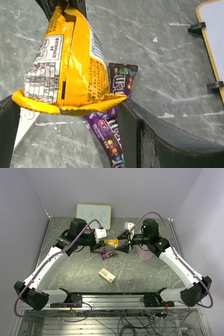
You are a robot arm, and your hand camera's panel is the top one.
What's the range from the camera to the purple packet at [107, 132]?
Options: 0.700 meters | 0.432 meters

0.432 meters

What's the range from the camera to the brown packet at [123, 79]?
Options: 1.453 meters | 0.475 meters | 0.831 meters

0.475 meters

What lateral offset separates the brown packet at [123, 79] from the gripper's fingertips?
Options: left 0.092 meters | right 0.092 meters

right 0.092 meters

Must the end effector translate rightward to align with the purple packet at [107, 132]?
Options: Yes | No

Yes

